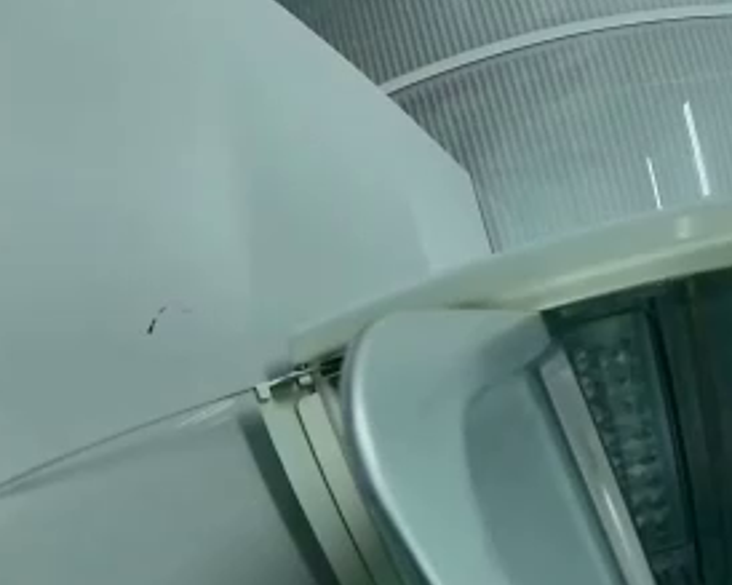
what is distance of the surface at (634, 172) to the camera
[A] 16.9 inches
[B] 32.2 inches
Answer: [B]
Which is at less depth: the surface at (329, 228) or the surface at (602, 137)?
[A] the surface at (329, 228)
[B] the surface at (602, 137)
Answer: [A]
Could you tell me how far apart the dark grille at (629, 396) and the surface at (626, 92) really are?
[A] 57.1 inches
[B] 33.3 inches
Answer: [B]
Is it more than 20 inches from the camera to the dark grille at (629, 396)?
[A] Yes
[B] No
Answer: [B]
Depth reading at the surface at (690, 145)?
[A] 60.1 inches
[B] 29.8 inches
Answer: [B]
